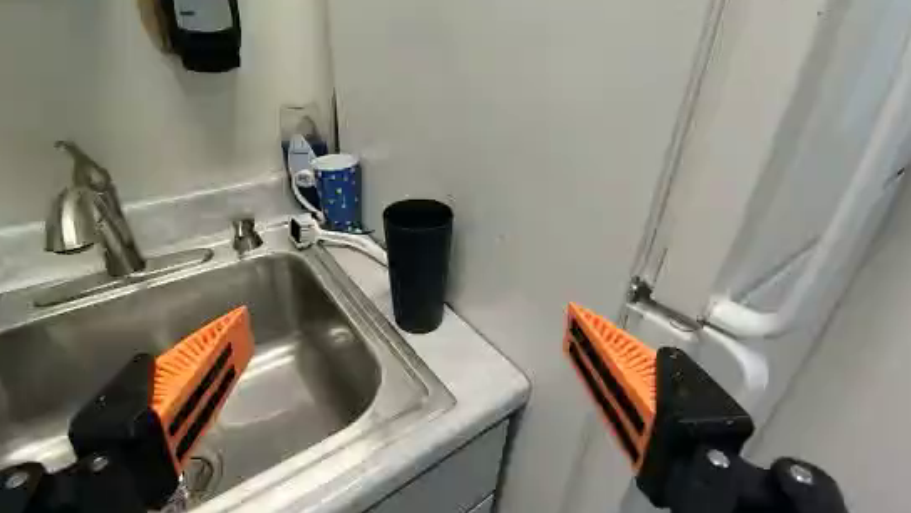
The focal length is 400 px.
**Tap the metal faucet on its side farthest from the black cup. Does it scoot left or right as the camera sees it?
A. right B. left**
A. right

**Suppose the metal faucet and the black cup swapped positions. From the camera's view, which side of the metal faucet would the black cup sit on, right or left?
A. right B. left**
B. left

